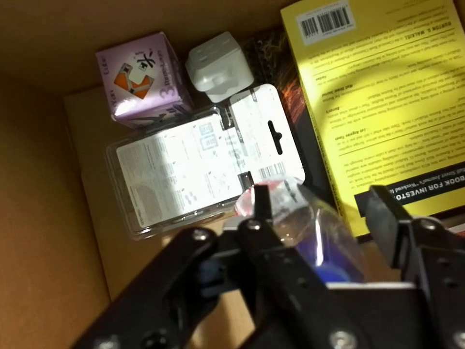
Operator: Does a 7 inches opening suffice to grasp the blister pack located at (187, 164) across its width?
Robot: Yes
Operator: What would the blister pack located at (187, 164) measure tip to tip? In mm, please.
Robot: 176
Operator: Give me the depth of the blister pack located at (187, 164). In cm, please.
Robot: 33
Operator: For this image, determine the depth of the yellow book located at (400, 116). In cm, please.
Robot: 30
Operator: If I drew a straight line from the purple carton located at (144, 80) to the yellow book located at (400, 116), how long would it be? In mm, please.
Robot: 216
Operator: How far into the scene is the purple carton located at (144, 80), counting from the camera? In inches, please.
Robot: 12
